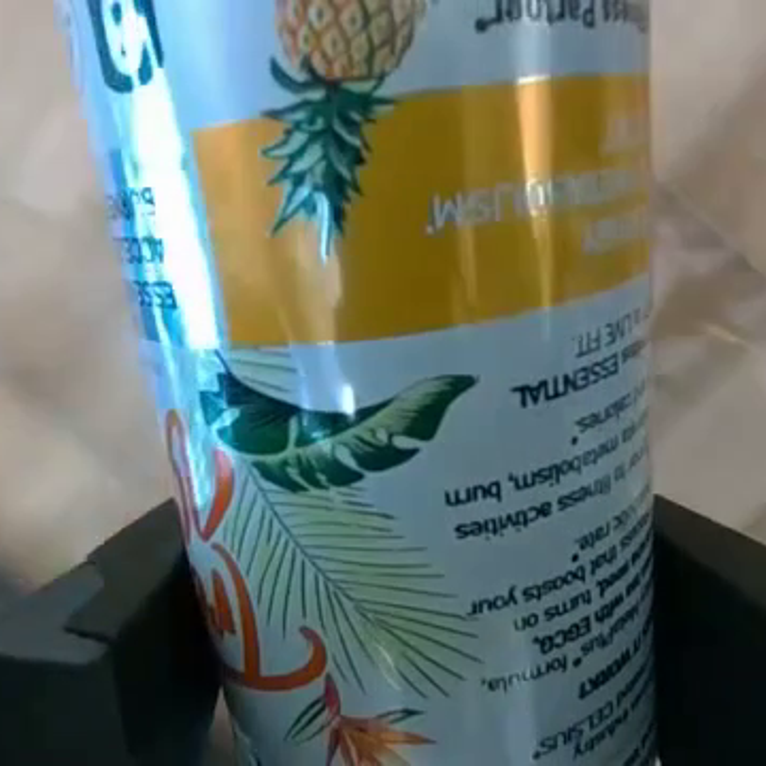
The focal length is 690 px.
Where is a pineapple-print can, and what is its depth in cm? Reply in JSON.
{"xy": [403, 360], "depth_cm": 6.1}
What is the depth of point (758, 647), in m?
0.064
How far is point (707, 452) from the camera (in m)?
0.174
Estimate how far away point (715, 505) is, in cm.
17.7
